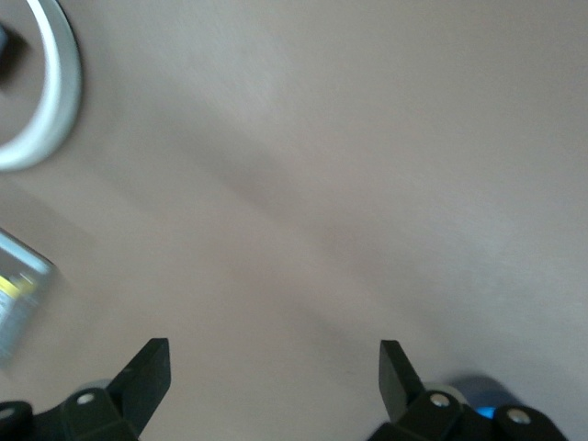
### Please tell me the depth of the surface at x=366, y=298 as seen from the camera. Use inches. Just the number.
11.9

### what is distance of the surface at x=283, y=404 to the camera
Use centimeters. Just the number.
33.0

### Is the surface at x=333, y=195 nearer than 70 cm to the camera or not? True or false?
True

